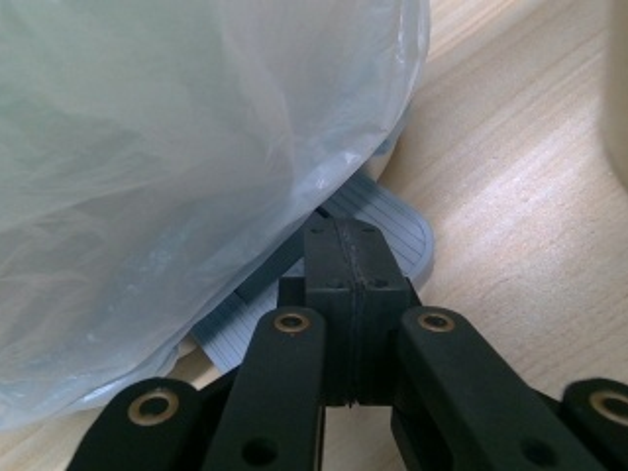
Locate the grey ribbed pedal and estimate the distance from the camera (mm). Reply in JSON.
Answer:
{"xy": [395, 230], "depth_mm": 120}

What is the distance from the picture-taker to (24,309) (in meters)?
0.077

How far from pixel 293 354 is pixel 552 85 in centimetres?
13.9

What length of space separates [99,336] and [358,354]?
57 millimetres

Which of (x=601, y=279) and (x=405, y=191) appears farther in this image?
(x=405, y=191)

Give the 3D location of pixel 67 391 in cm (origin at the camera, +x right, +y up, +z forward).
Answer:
(-5.6, -3.5, 9.4)

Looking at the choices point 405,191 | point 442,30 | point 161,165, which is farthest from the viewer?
point 442,30

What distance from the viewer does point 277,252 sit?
10.7cm

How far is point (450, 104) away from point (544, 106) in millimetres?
31

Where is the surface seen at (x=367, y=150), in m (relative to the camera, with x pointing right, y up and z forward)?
(0.012, 0.020, 0.100)

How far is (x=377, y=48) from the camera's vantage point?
0.092m

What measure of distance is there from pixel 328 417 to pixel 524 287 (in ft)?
0.199

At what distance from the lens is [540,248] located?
0.117 meters

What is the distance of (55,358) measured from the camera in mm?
90

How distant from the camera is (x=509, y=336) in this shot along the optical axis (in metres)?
0.107

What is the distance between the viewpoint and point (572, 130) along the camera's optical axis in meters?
0.134

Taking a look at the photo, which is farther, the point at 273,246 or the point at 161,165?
the point at 273,246

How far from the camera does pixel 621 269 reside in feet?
0.349
